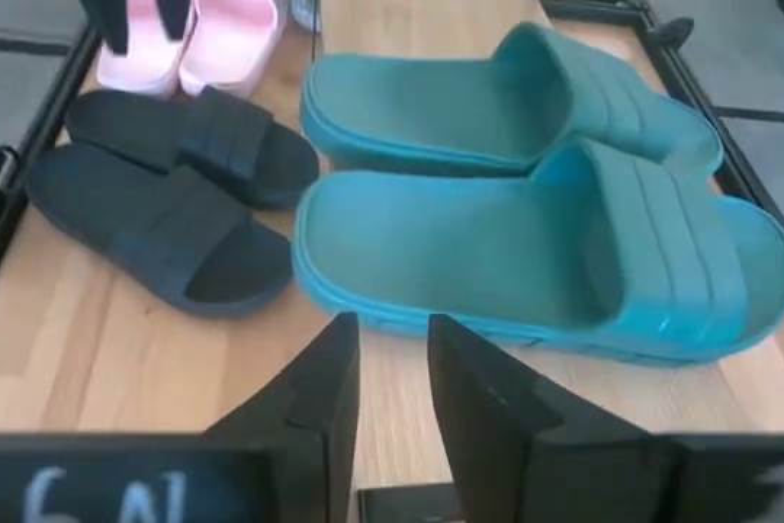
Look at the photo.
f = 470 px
If two balls were rolled at equal speed straight from the camera, one to the pink slide at [238, 28] and one to the black slide at [172, 230], which object would be hit first, the pink slide at [238, 28] or the black slide at [172, 230]?
the black slide
If the black slide at [172, 230] slid sideways at a constant speed, which way, left or right, would get it out of the photo sooner?
left
Which way should the camera turn, right or left, for the pink slide at [238, 28] to leave the frame before whatever is at the centre of the current view does?
right
Of the statements the pink slide at [238, 28] is nearer or the black slide at [172, 230] is nearer, regarding closeness to the lens, which one holds?
the black slide is nearer
